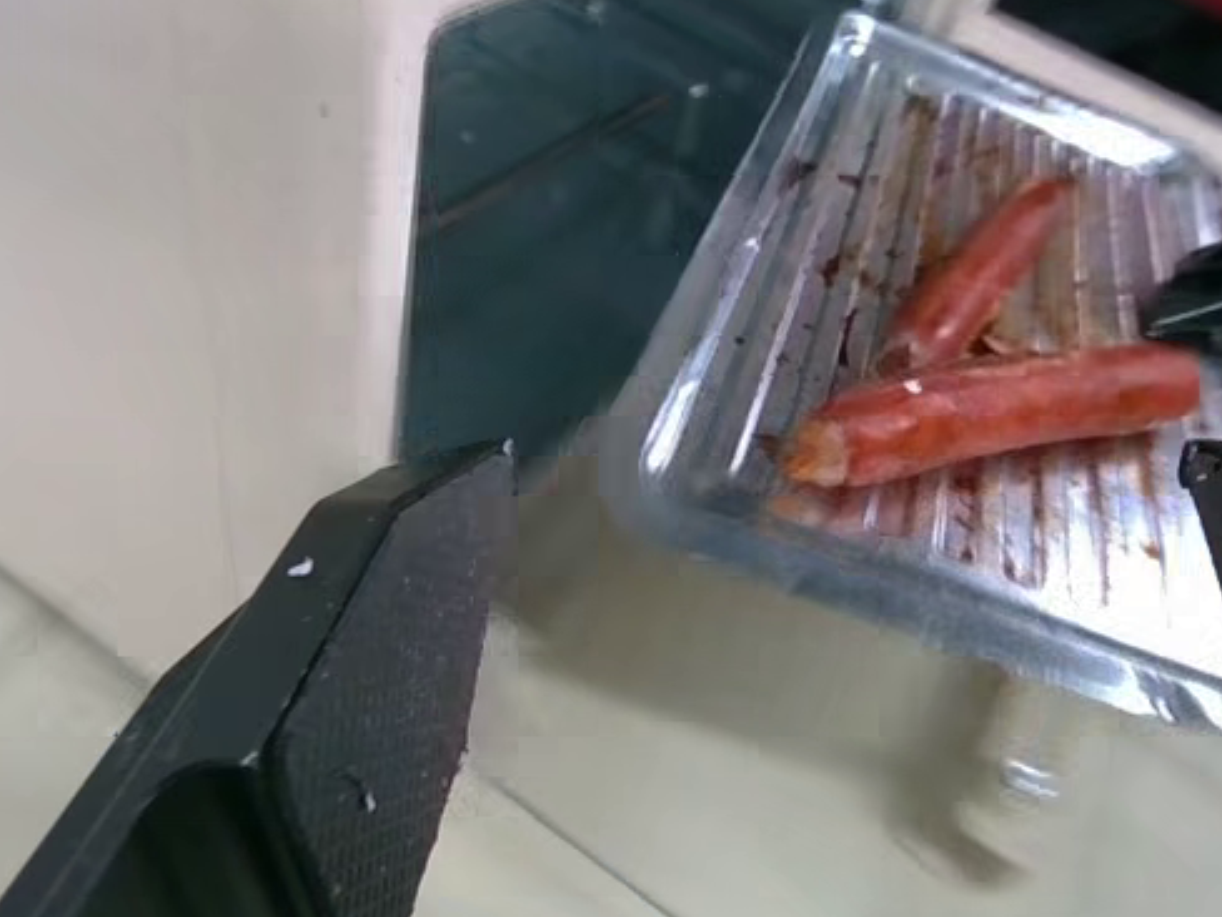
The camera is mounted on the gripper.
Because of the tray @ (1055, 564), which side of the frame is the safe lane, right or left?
Left.
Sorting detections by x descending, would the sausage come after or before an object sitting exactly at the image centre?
Before.
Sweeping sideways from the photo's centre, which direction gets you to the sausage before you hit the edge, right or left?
Right.
